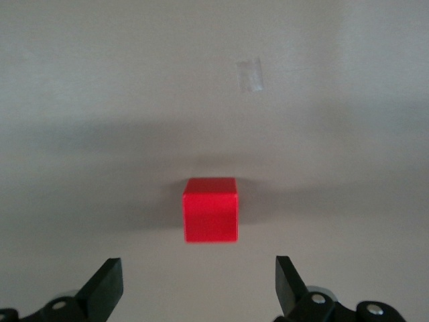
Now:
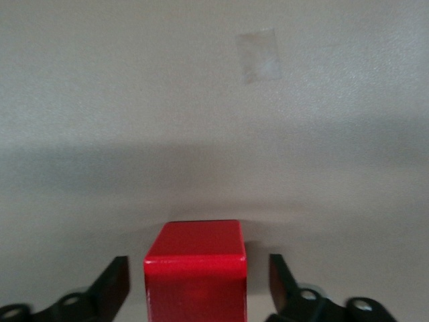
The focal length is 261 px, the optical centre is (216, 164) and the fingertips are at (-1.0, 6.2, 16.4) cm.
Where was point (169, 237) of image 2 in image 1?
[192, 185]
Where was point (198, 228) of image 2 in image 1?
[209, 180]
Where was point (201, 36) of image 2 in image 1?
[212, 62]
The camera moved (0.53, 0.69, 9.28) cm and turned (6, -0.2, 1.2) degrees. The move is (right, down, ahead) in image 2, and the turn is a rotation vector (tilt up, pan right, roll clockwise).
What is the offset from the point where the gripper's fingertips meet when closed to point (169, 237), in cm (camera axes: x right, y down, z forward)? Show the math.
Same point in image 1: (192, 185)
Lens distortion: small
Corrected for the turn = (192, 185) rotated by (-6, 0.2, -1.2) degrees = (193, 213)
Parallax in x = 193 - 169 = 24 px
Pixels from centre = 193 - 216 = -23 px
Depth = (focal length × move right - pixels from centre × move ahead) / parallax = (261 × 0.53 - (-23) × 9.28) / 24 = (138.33 - (-213.44)) / 24 = 351.77 / 24 = 14.7 cm
Right of the camera = (x - centre x) × depth / focal length = (169 - 216) × 14.7 / 261 = -2.6 cm
Down from the camera = (y - centre y) × depth / focal length = (237 - 164) × 14.7 / 261 = 4.1 cm
Offset = (right, down, depth) - fingertips = (-2.6, 4.1, 14.7) - (-1.0, 6.2, 16.4) = (-1.6, -2.1, -1.7) cm
Would closing now pinch that exact spot? no
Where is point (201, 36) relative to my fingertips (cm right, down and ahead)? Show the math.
Same point in image 1: (212, 62)
Lens distortion: small
Corrected for the turn = (212, 62) rotated by (-6, 0.2, -1.2) degrees = (211, 92)
Parallax in y = 92 - 36 = 56 px
Pixels from centre = 92 - 164 = -72 px
Depth = (focal length × move down - pixels from centre × move ahead) / parallax = (261 × 0.69 - (-72) × 9.28) / 56 = (180.09 - (-668.16)) / 56 = 848.25 / 56 = 15.1 cm
Right of the camera = (x - centre x) × depth / focal length = (201 - 216) × 15.1 / 261 = -0.9 cm
Down from the camera = (y - centre y) × depth / focal length = (36 - 164) × 15.1 / 261 = -7.4 cm
Offset = (right, down, depth) - fingertips = (-0.9, -7.4, 15.1) - (-1.0, 6.2, 16.4) = (0.1, -13.6, -1.3) cm
Would closing now pinch that exact spot? no
